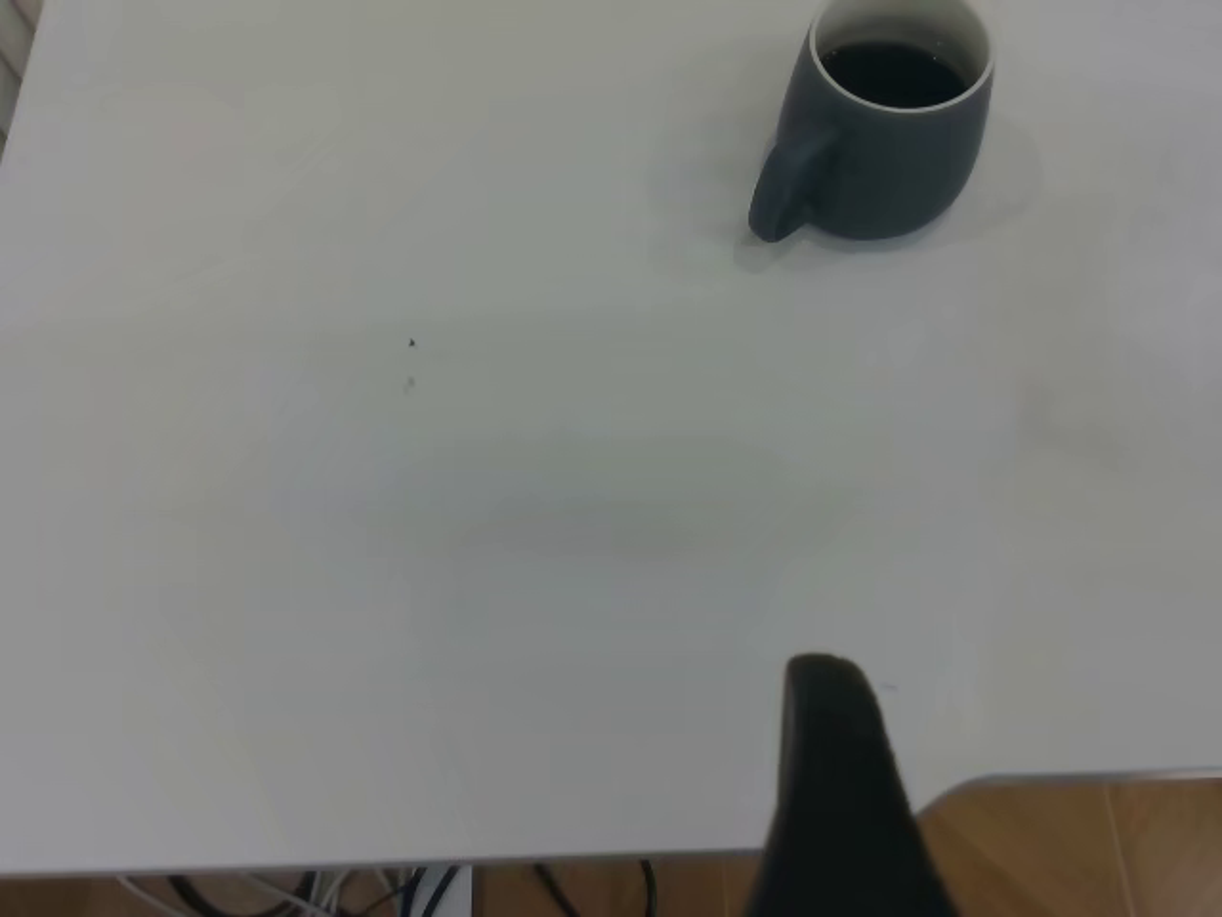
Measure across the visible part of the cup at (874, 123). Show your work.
True span ≈ 9.0 cm
Opposite edges: (785, 95), (974, 156)
Span in the image = √((974 - 785)² + (156 - 95)²) = 199 px
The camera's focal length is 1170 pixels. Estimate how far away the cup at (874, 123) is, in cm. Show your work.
Distance from the camera = focal length · true span / span in the image = 1170 · 9.0 / 199 = 52.9 cm
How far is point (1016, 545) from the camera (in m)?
0.495
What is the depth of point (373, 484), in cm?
51.5
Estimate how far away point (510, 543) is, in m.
0.501
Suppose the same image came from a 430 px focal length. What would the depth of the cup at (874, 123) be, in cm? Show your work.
Distance from the camera = focal length · true span / span in the image = 430 · 9.0 / 199 = 19.4 cm
